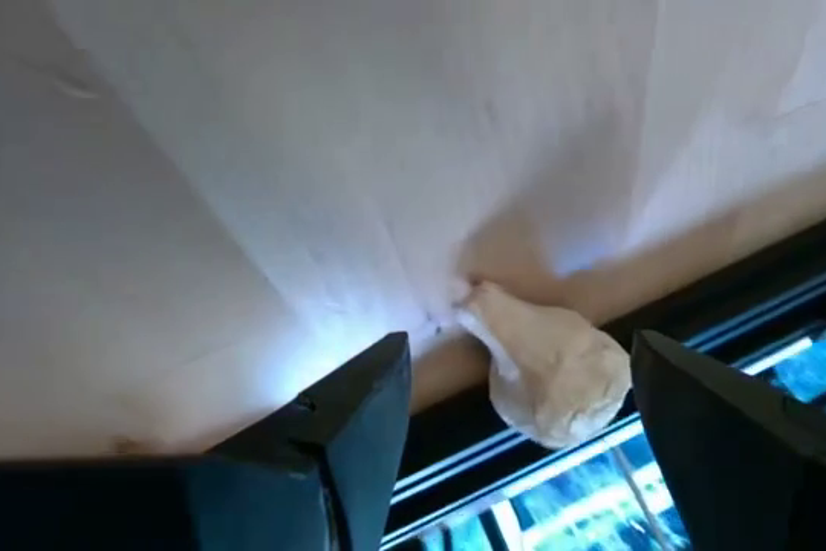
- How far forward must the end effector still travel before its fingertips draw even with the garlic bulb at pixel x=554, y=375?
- 1.1 inches.
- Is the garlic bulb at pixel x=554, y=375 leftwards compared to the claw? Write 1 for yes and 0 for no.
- 0
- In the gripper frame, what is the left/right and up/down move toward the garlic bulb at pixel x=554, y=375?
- Right 0.6 inches, down 0.9 inches.
